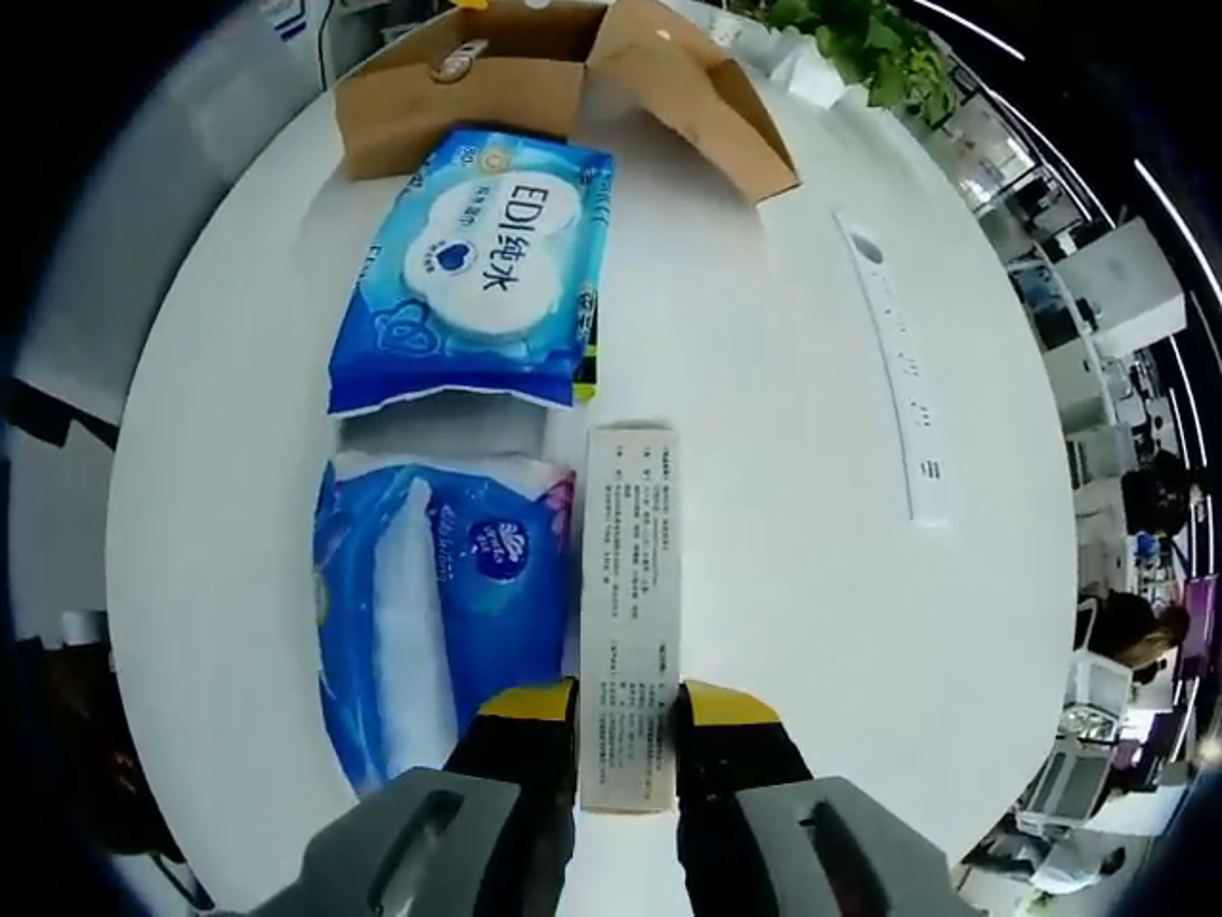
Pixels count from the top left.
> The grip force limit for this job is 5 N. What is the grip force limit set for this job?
5 N
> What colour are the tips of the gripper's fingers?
The tips of the gripper's fingers are yellow.
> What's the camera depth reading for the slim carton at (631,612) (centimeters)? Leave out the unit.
11.1
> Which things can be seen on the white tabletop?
The tabletop holds an open cardboard box, two soft packs, a slim printed carton, a thin white strip and a leafy plant.
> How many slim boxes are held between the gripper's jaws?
There is one slim box between the jaws.
